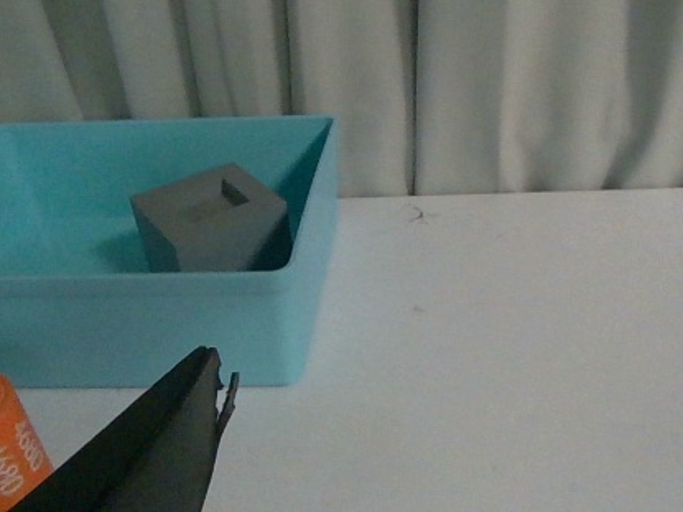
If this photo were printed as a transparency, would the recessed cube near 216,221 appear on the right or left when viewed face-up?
Left
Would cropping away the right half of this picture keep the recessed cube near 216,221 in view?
Yes
